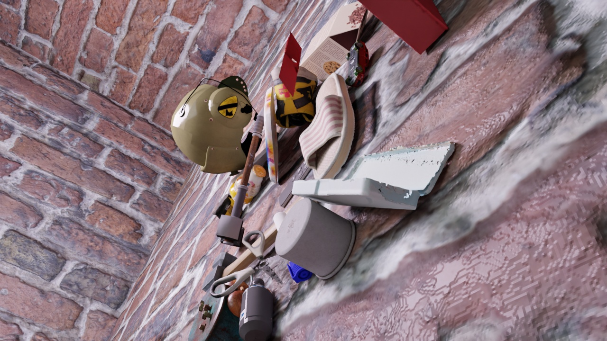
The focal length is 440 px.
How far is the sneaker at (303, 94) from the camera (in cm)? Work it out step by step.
Opposite edges: (300, 66), (300, 126)
Physical size across the view ~ 13.8 cm
Size in the image = 126 - 66 = 60 px
Depth = focal length * physical size / size in the image = 440 * 13.8 / 60 = 101.2 cm
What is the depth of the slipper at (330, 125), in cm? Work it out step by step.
Opposite edges: (344, 79), (308, 167)
Physical size across the view ~ 16.6 cm
Size in the image = sqrt((344 - 308)**2 + (167 - 79)**2) = 95 px
Depth = focal length * physical size / size in the image = 440 * 16.6 / 95 = 76.9 cm
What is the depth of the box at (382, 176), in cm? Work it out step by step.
Opposite edges: (291, 189), (442, 170)
Physical size across the view ~ 17.8 cm
Size in the image = sqrt((442 - 291)**2 + (189 - 170)**2) = 152 px
Depth = focal length * physical size / size in the image = 440 * 17.8 / 152 = 51.5 cm
